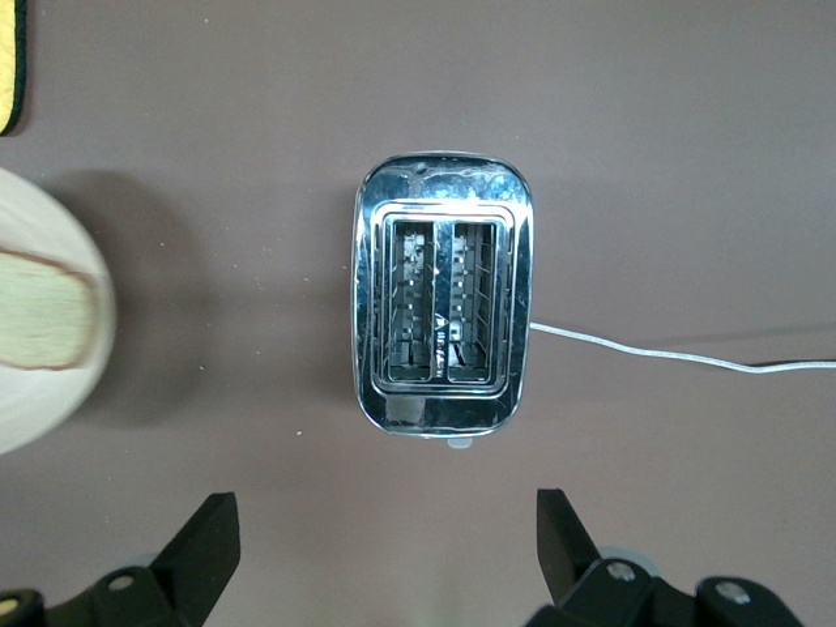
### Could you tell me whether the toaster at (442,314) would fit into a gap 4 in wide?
No.

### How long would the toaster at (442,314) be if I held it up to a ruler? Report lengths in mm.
246

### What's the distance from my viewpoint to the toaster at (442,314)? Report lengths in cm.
43.8

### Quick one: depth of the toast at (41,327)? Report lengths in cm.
59.4

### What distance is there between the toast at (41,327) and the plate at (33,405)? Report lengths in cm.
9.5

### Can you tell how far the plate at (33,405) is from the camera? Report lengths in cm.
59.8

